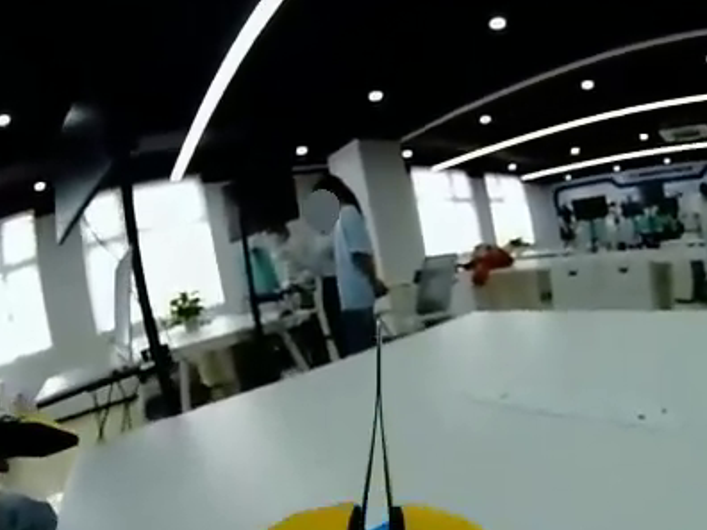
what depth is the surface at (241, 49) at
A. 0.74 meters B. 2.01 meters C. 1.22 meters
B
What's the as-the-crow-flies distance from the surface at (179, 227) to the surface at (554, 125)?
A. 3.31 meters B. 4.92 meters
B
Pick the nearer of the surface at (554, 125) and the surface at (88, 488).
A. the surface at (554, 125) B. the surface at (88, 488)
B
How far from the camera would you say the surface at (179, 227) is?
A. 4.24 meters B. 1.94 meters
A
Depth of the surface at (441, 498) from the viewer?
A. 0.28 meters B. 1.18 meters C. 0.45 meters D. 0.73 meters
A
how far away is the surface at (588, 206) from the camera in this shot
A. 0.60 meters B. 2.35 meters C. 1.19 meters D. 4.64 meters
D
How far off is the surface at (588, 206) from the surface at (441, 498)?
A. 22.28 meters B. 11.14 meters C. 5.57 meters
C
